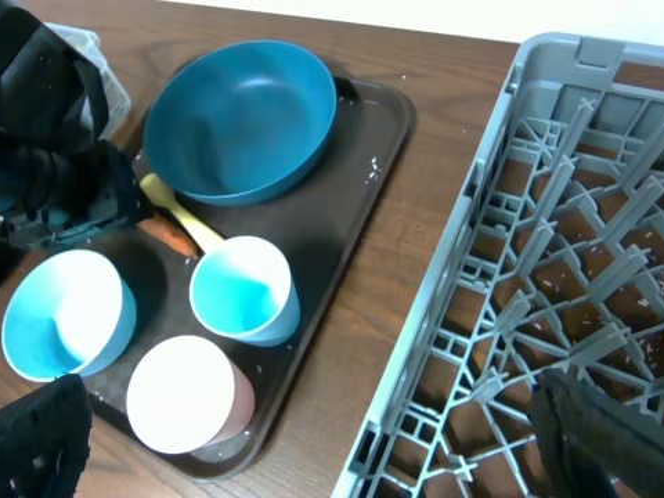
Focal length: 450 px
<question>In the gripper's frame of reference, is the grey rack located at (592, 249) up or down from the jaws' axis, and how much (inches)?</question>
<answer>3.1 down</answer>
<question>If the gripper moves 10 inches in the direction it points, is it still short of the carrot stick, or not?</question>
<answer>Yes</answer>
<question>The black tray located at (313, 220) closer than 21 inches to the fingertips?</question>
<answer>Yes</answer>
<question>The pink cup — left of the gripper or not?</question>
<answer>Yes</answer>
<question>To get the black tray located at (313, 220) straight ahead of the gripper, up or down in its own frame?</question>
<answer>down</answer>
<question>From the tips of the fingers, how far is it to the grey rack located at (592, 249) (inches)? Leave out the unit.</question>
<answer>13.9</answer>
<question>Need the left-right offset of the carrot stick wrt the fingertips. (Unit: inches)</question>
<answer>5.9 to the left</answer>
